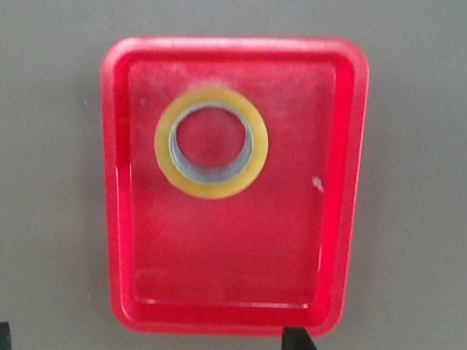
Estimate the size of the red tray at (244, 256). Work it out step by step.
True size ≈ 32.8 cm
Edges: (232, 334), (235, 40)
Size in the image = √((235 − 232)² + (334 − 40)²) = 294 px
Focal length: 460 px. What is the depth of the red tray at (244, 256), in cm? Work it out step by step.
Depth = focal length × true size ÷ size in the image = 460 × 32.8 ÷ 294 = 51.3 cm
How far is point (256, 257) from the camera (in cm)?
53.7
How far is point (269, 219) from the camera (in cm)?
52.4
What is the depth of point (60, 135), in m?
0.513
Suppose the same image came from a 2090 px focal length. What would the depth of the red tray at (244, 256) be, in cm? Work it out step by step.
Depth = focal length × true size ÷ size in the image = 2090 × 32.8 ÷ 294 = 233.2 cm
